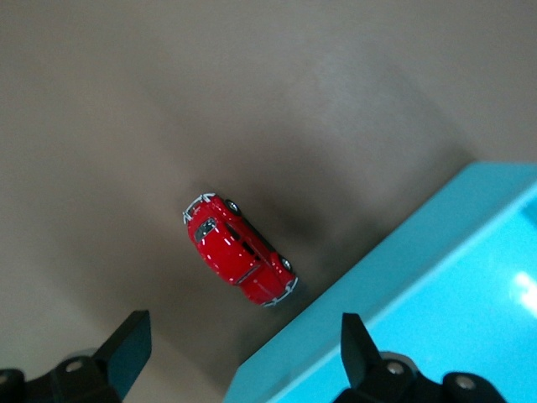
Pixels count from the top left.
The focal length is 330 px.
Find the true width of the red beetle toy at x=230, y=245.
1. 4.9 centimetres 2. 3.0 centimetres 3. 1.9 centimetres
1
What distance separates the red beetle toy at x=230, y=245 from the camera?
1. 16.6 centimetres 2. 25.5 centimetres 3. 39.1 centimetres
2
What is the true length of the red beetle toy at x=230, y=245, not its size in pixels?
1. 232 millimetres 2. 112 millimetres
2
